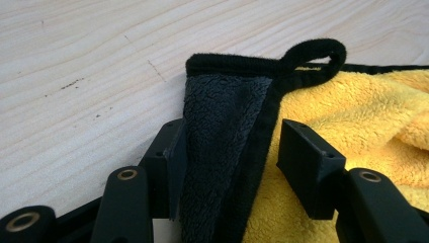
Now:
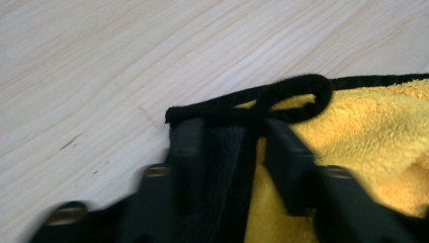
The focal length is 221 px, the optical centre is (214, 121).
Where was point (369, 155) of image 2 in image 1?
[366, 122]
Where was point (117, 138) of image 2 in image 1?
[124, 87]
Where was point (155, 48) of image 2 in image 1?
[168, 12]
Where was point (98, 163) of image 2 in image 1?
[101, 107]
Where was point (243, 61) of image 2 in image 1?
[252, 38]
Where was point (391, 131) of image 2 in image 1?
[382, 104]
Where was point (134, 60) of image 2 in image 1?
[145, 19]
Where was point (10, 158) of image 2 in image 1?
[0, 90]
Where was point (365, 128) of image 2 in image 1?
[359, 102]
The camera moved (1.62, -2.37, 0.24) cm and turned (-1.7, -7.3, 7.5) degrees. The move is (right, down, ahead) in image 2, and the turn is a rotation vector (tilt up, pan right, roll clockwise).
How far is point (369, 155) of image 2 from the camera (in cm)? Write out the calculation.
In image 1: (366, 122)
Lens distortion: small
Corrected for the turn = (366, 122) rotated by (1.7, 7.3, -7.5) degrees = (410, 91)
Parallax in y = 91 - 155 = -64 px
Pixels from centre = 91 - 121 = -30 px
Depth = (focal length * move down - pixels from centre * move ahead) / parallax = (221 * (-2.37) - (-30) * 0.24) / (-64) = (-523.77 - (-7.2)) / (-64) = -516.57 / (-64) = 8.1 cm
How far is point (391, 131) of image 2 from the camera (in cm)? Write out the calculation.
In image 1: (382, 104)
Lens distortion: small
Corrected for the turn = (382, 104) rotated by (1.7, 7.3, -7.5) degrees = (428, 69)
Parallax in y = 69 - 131 = -62 px
Pixels from centre = 69 - 121 = -52 px
Depth = (focal length * move down - pixels from centre * move ahead) / parallax = (221 * (-2.37) - (-52) * 0.24) / (-62) = (-523.77 - (-12.48)) / (-62) = -511.29 / (-62) = 8.2 cm
